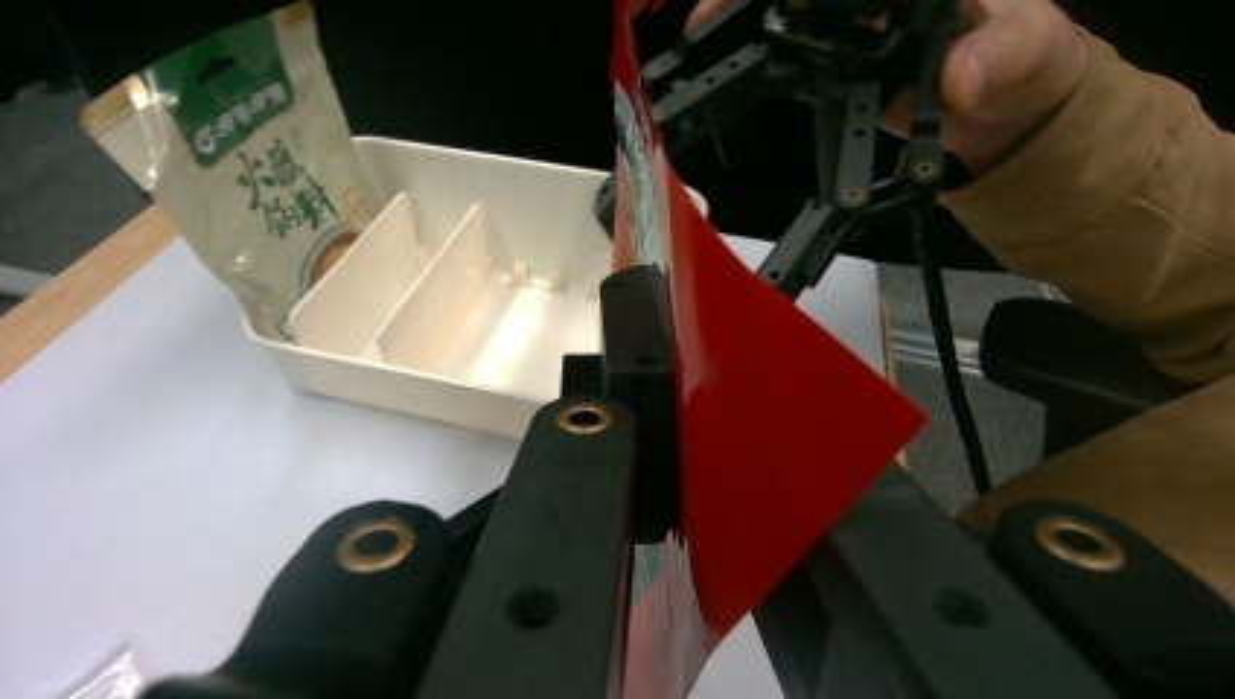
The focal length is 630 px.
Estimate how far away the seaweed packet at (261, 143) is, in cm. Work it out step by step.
Real size ~ 12.4 cm
Edge pixels: (184, 51), (347, 245)
Size in the image = sqrt((347 - 184)**2 + (245 - 51)**2) = 253 px
Distance = focal length * real size / size in the image = 630 * 12.4 / 253 = 30.9 cm
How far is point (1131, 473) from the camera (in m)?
0.340
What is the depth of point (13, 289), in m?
1.356
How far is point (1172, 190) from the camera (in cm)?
27.9
